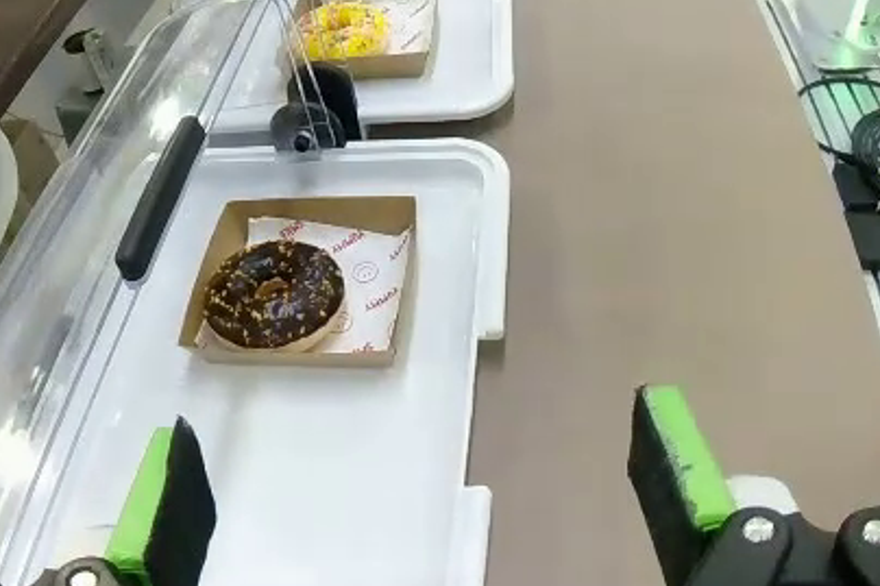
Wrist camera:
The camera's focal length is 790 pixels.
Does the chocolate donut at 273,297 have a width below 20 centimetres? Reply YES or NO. YES
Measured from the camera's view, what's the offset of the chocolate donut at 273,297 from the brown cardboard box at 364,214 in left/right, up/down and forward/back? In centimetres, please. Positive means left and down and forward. +6.0, +5.2, -5.2
